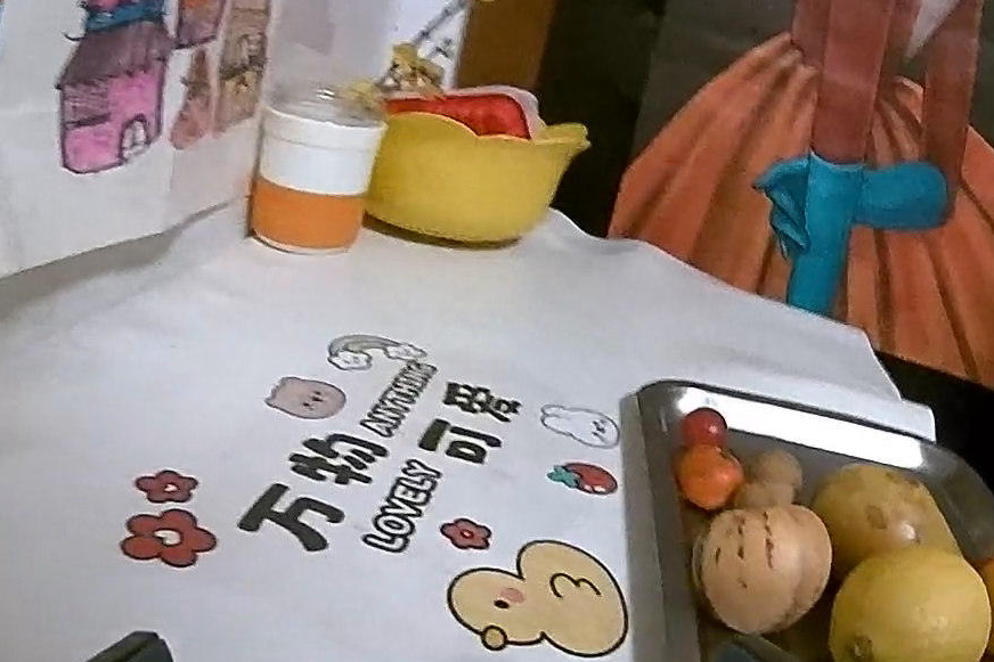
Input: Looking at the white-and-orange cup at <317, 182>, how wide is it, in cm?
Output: 7.7 centimetres
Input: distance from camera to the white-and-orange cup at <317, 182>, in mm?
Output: 536 millimetres
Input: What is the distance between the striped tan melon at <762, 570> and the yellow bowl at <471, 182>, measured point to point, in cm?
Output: 41.6 centimetres
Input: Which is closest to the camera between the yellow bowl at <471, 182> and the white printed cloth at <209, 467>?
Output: the white printed cloth
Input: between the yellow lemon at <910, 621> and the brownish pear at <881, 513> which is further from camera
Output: the brownish pear
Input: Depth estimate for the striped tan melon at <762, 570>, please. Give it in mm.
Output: 258 millimetres
